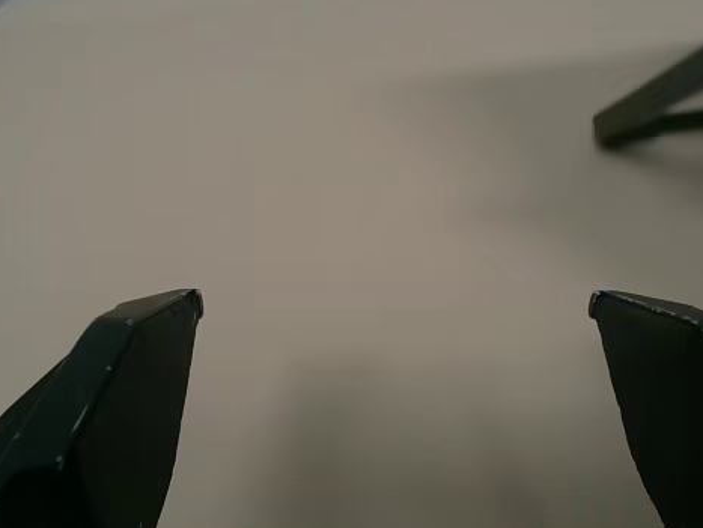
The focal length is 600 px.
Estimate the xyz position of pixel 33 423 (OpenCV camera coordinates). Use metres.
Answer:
(-0.034, 0.017, 0.062)

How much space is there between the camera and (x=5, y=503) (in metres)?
0.056

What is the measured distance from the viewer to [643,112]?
0.619 feet

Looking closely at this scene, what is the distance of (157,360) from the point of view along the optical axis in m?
0.081

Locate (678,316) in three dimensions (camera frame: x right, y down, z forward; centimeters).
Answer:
(4.4, 0.7, 7.9)

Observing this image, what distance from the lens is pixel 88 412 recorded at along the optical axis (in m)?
0.063

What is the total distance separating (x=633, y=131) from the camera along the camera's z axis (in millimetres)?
206

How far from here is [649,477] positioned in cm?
8.4

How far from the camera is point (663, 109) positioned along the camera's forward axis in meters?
0.183

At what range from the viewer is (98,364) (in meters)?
0.069

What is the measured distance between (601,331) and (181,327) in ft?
0.231

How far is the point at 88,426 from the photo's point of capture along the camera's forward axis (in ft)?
0.203

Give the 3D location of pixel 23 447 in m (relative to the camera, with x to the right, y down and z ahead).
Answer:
(-0.033, 0.019, 0.060)
